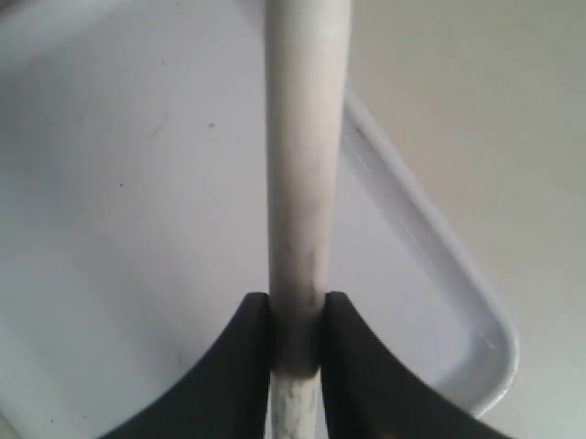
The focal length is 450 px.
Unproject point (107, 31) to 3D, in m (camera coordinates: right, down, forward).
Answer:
(-0.085, -0.079, 0.211)

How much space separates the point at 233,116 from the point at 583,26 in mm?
188

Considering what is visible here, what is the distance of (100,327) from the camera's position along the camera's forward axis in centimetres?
20.6

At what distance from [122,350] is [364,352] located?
157 mm

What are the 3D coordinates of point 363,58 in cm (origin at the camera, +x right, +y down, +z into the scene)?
(3.5, -7.0, 22.3)

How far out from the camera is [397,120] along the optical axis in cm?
22.5

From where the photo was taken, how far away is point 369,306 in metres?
0.219

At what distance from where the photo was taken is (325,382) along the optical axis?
0.105 m

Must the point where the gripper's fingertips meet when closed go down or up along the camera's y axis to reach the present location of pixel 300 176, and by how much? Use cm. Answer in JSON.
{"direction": "up", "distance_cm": 3.9}

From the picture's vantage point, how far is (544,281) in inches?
9.10

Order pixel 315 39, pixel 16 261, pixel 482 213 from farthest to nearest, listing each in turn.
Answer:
1. pixel 482 213
2. pixel 16 261
3. pixel 315 39

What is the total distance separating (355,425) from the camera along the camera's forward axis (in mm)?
68

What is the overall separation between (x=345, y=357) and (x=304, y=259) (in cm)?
2.3

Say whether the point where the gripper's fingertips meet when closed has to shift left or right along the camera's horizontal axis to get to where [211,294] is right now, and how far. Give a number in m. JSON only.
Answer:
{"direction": "left", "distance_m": 0.039}

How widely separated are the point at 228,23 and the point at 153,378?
0.169m

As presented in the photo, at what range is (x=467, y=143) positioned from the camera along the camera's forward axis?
22.8 centimetres

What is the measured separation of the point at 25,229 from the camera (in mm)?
203

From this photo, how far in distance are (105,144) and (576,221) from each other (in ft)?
0.773

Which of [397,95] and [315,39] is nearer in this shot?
[315,39]

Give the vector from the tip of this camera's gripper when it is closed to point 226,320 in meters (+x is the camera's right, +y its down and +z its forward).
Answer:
(-0.032, 0.022, 0.091)

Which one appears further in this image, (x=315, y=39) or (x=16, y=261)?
(x=16, y=261)

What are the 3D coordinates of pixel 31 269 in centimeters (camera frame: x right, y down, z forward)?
(-11.6, 3.0, 20.3)

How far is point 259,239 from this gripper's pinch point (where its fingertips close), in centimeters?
9.7

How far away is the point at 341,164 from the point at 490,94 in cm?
8.5

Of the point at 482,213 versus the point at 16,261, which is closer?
the point at 16,261

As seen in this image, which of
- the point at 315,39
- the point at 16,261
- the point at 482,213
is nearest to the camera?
the point at 315,39

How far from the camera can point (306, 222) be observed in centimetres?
9.5
